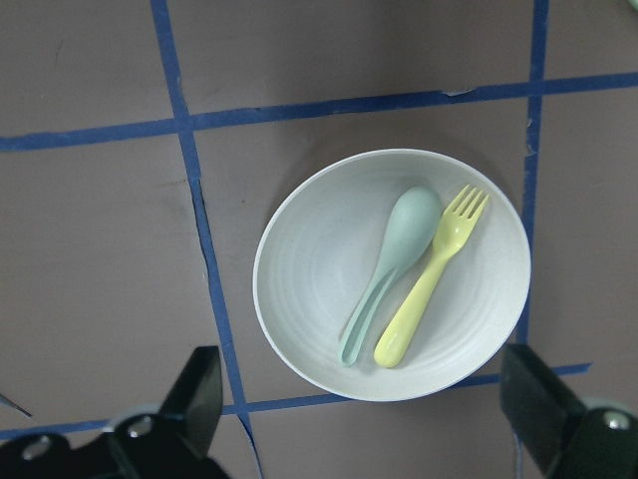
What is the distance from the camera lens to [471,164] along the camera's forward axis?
332 mm

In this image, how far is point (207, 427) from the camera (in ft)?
0.411

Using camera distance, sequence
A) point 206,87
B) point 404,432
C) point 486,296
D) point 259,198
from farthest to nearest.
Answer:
point 404,432 → point 486,296 → point 259,198 → point 206,87

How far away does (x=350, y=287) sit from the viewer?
35.7cm

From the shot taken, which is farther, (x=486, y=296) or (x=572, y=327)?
(x=572, y=327)

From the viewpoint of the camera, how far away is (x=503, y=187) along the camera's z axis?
1.113ft

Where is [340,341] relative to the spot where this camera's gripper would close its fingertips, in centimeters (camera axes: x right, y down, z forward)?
(-0.1, 4.2, 20.3)

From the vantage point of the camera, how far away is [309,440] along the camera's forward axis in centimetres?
41.3

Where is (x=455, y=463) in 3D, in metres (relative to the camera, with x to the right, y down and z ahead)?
(0.118, 0.209, 0.432)

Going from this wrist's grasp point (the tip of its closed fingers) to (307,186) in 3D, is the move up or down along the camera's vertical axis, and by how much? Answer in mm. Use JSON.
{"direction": "up", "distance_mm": 72}

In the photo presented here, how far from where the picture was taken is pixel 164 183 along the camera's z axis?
32.3 cm

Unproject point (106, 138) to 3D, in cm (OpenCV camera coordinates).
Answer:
(-14.7, -6.6, 31.0)

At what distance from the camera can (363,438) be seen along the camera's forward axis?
0.415 meters

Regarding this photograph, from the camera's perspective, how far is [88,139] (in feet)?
1.015

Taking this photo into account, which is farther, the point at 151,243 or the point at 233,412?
the point at 233,412

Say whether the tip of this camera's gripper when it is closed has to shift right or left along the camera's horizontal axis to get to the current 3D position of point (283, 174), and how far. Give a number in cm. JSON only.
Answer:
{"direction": "left", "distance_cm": 4.2}

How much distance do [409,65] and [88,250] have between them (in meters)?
0.260

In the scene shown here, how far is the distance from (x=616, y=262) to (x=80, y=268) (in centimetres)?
40.9

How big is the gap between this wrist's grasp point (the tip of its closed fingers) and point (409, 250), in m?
0.181

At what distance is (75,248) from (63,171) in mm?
57

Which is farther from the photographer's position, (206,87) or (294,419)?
(294,419)

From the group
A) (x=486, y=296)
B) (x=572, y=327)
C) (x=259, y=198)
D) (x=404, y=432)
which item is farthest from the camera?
(x=404, y=432)

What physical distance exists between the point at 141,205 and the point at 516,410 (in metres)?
0.279

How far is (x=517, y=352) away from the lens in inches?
5.18

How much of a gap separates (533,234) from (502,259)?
0.034m

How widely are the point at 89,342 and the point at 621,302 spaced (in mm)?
427

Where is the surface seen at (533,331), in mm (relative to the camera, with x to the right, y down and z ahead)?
(171, 78, 385)
